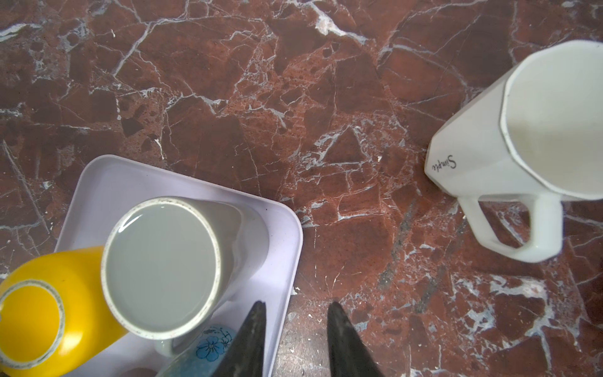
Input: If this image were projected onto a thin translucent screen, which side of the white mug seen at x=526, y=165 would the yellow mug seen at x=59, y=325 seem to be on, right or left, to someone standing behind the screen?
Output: right
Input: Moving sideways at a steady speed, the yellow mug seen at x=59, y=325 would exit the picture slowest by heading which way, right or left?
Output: right
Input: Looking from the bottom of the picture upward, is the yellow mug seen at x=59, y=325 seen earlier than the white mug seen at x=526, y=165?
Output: yes
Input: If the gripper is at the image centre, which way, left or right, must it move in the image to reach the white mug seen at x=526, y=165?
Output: right
